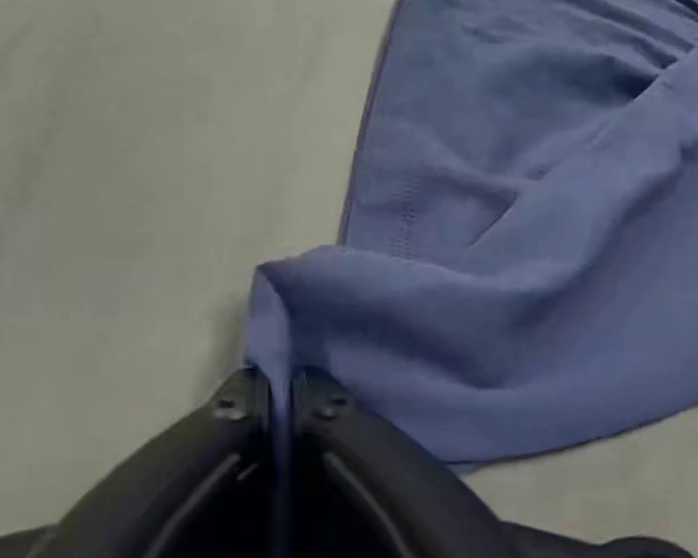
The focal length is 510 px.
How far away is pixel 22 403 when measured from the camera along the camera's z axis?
0.11 metres

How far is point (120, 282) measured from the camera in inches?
5.29

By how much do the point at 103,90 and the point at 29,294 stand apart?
0.09 meters

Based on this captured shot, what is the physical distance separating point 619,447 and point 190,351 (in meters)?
0.15

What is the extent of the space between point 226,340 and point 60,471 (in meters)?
0.06

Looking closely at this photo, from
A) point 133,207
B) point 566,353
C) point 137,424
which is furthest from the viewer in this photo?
point 566,353

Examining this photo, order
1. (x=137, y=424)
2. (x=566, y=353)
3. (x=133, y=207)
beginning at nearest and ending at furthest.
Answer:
(x=137, y=424) → (x=133, y=207) → (x=566, y=353)

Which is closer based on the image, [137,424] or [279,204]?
[137,424]

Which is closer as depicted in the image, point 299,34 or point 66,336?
point 66,336

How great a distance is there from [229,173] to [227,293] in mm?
44

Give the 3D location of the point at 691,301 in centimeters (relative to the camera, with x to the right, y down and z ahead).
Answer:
(15.2, 1.9, 19.8)

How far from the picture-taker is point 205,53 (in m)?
0.18

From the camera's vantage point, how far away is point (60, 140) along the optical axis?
0.15m

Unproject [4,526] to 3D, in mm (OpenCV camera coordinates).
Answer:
(-79, 67, 99)

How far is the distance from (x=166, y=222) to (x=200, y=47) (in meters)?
0.09

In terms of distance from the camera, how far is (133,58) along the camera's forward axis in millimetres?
178

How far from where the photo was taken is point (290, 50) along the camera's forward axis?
0.19 meters

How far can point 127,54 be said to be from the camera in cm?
17.8

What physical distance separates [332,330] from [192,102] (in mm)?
97

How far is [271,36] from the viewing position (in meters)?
0.20

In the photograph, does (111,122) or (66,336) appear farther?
(111,122)

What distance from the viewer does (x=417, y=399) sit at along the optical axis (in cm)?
16.1

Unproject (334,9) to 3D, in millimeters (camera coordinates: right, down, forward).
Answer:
(-4, -126, 216)
